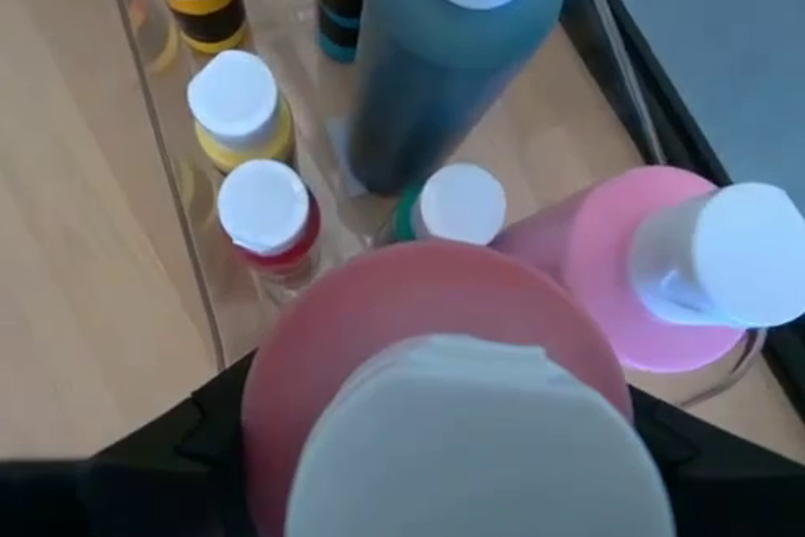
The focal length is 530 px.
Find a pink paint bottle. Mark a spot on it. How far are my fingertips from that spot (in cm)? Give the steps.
Where the fingertips would meet: at (412, 353), depth: about 10.9 cm
Pink paint bottle: at (688, 259), depth: about 10.0 cm
Ahead = object depth - fingertip depth = 10.0 - 10.9 = -0.9 cm
Right of the fingertips: about 5.2 cm
Down from the fingertips: about -1.9 cm
Straight-line distance = sqrt(ahead^2 + right^2 + down^2) = sqrt((-0.9)^2 + 5.2^2 + (-1.9)^2) = 5.6 cm
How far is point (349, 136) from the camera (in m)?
0.244
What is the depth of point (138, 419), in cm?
24.5
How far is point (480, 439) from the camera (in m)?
0.047
